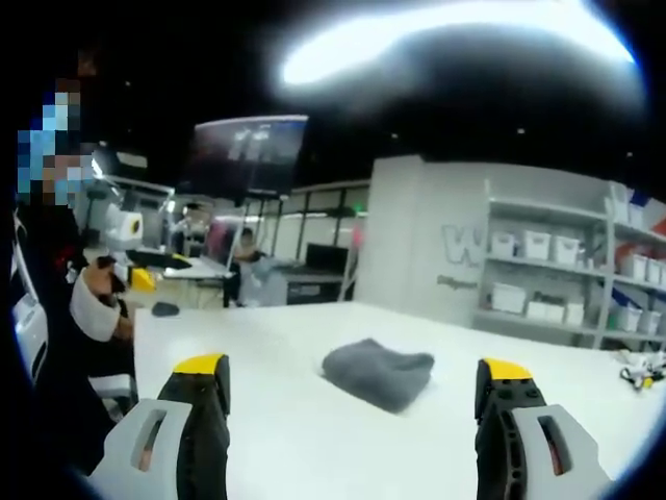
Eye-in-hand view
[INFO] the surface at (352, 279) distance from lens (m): 3.09
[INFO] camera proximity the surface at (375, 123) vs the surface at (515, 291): surface at (515, 291)
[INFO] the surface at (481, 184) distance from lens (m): 2.38
